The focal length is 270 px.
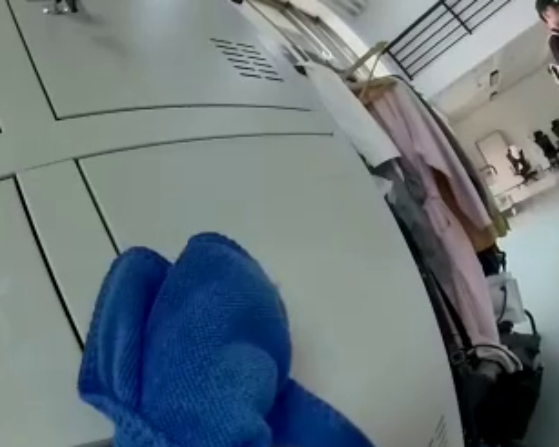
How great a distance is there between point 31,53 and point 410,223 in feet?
3.107

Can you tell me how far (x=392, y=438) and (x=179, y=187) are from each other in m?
0.240

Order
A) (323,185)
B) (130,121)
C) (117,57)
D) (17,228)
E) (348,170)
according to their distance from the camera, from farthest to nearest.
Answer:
(348,170), (323,185), (117,57), (130,121), (17,228)

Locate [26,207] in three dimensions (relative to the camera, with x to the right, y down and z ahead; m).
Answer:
(-0.103, -0.014, 0.085)

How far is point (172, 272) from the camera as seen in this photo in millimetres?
93

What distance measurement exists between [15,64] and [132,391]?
194 millimetres

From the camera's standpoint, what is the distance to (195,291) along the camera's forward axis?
88 mm

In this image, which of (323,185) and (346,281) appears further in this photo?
(323,185)

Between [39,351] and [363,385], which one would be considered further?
[363,385]

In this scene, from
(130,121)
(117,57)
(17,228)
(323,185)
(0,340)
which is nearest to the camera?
(0,340)

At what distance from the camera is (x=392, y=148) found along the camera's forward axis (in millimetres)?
929

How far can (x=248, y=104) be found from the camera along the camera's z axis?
236mm

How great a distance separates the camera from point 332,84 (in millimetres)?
966

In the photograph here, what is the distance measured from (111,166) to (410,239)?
81.2cm

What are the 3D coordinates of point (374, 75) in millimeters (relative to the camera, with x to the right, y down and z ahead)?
(336, -490, 965)

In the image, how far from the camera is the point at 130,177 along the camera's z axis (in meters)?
0.127

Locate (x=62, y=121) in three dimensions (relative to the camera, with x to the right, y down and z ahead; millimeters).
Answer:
(-106, -62, 116)

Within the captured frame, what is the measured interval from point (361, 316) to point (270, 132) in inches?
6.17

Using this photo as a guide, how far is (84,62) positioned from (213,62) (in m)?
0.119

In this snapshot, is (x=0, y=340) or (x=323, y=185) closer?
(x=0, y=340)

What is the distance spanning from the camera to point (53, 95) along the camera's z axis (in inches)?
4.69

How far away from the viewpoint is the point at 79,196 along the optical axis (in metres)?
0.104

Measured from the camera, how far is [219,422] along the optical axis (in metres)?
0.060
